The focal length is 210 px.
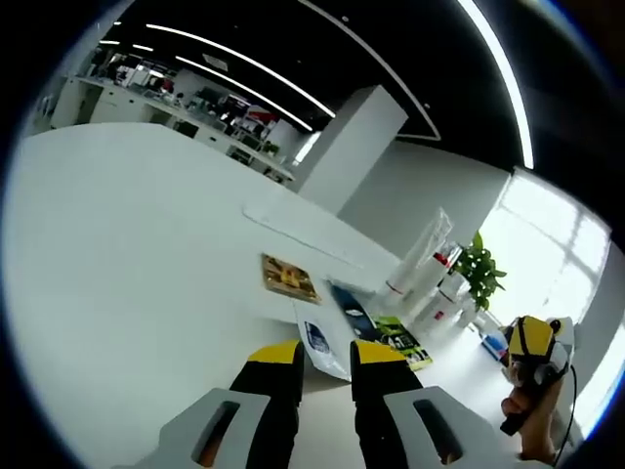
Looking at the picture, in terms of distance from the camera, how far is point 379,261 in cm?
63.8

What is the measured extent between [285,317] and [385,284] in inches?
8.69

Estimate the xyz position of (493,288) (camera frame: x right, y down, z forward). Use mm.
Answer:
(750, 186, 662)

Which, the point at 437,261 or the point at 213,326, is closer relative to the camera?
the point at 213,326

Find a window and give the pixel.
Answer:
(557, 244)

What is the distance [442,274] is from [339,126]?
2741 millimetres

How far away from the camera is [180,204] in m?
0.193

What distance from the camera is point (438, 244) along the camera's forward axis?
316 millimetres

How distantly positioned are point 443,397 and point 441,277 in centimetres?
34.4

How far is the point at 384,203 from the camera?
10.262 feet

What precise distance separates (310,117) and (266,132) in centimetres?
112.0

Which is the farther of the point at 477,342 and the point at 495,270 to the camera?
the point at 495,270

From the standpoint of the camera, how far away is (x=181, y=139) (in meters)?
0.496

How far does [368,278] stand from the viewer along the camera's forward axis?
1.297ft

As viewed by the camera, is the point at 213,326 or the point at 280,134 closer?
the point at 213,326

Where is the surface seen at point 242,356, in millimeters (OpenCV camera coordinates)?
(-46, 63, 101)

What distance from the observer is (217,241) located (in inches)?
7.35

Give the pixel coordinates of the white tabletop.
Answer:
[127, 283]

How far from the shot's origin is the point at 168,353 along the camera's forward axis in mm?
71
